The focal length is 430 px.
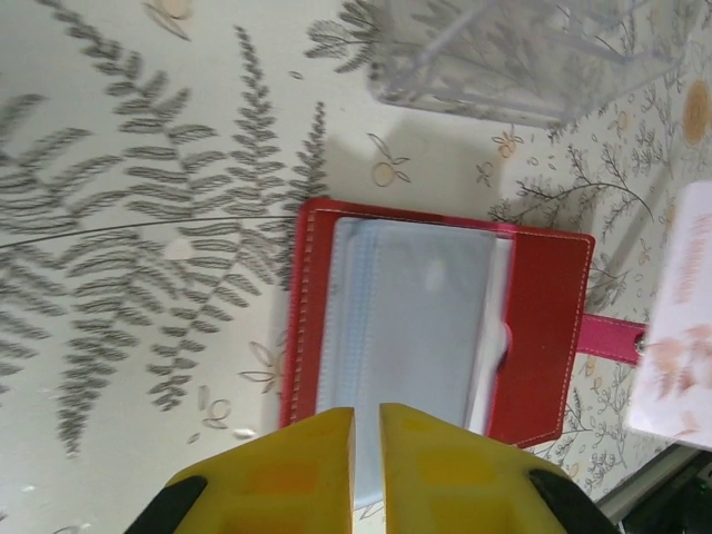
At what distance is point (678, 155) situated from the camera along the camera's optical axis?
10.67 inches

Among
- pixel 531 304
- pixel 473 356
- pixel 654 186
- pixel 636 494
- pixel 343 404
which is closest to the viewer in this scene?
pixel 343 404

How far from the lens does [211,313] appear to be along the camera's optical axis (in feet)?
0.385

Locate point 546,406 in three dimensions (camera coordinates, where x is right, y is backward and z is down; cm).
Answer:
(9.1, -21.0, 6.8)

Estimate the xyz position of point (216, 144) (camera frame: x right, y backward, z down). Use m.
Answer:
(-0.037, -0.111, -0.032)

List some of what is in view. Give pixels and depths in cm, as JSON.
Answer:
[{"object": "pale card", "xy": [676, 323], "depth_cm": 12.9}]

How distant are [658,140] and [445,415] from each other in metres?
0.214

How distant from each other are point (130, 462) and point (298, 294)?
0.061 metres

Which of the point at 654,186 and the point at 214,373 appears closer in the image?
the point at 214,373

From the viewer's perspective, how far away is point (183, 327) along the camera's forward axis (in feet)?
0.373

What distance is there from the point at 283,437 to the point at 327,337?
0.179ft

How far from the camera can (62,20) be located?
0.089 metres

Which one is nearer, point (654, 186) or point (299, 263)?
point (299, 263)

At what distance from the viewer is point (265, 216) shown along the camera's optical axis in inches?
4.79

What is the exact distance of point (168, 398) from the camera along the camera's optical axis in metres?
0.114

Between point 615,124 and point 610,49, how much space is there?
0.036m

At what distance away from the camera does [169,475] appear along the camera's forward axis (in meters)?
0.118

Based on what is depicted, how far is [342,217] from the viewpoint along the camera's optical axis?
0.418ft
